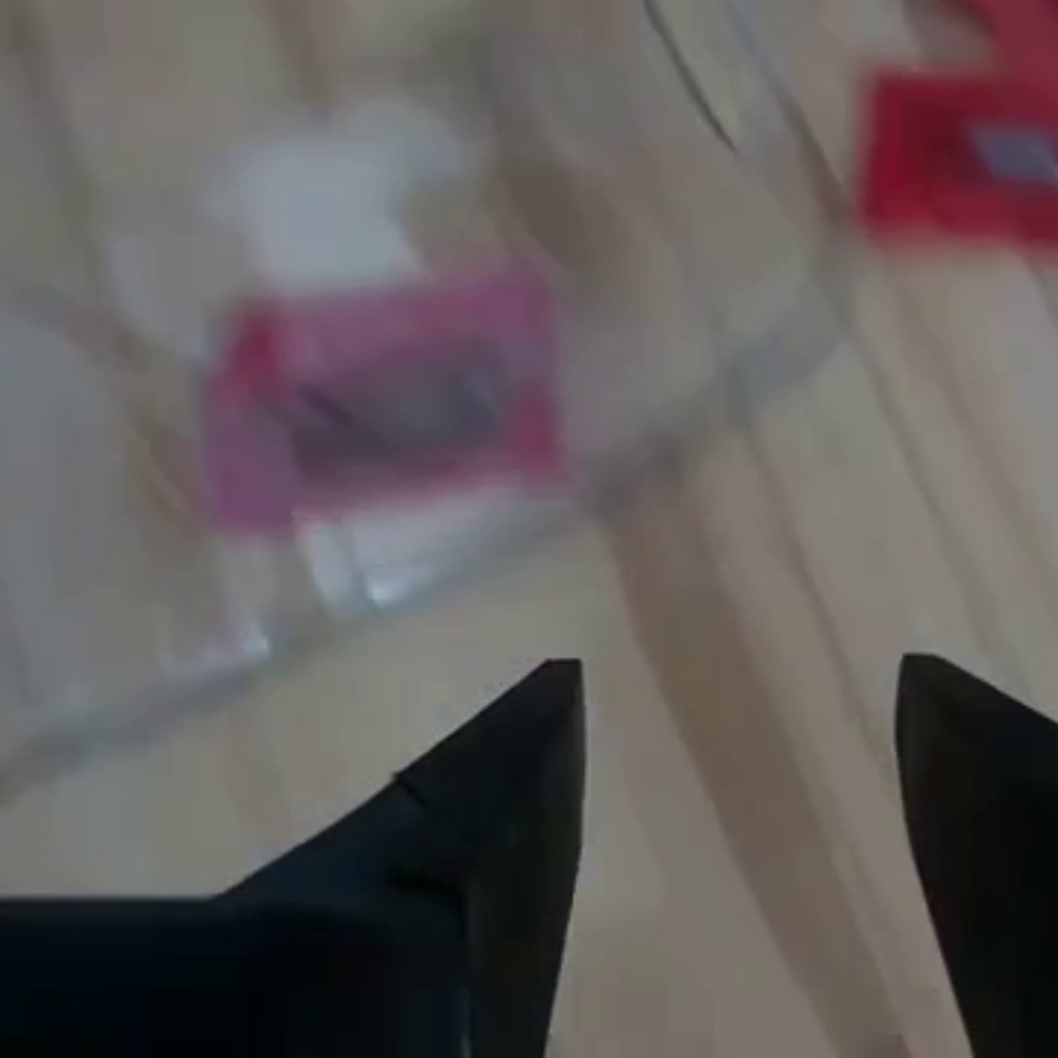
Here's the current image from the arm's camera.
I need the width of the red packet at (380, 383).
(A) 65 millimetres
(B) 31 millimetres
(C) 7 millimetres
(D) 15 millimetres
=> (A)
What's the real length of the red packet at (380, 383), longest dimension?
(A) 105 millimetres
(B) 62 millimetres
(C) 36 millimetres
(D) 178 millimetres
=> (A)
distance from camera to the red packet at (380, 383)?
(A) 516 millimetres
(B) 285 millimetres
(C) 87 millimetres
(D) 158 millimetres
=> (B)
